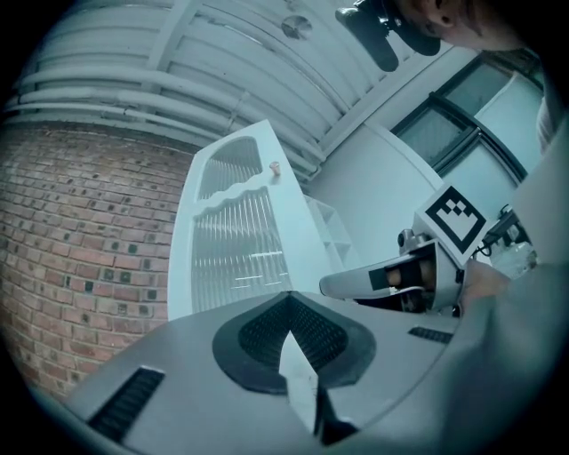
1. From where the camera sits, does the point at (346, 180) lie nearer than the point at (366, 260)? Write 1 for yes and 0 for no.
0
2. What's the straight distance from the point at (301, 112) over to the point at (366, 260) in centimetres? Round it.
160cm
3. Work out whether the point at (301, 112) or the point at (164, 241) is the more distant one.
The point at (301, 112)
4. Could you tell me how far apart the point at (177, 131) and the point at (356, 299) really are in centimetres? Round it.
138cm
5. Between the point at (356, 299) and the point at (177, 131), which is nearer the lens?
The point at (356, 299)
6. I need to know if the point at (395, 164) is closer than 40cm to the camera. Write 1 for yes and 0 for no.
0
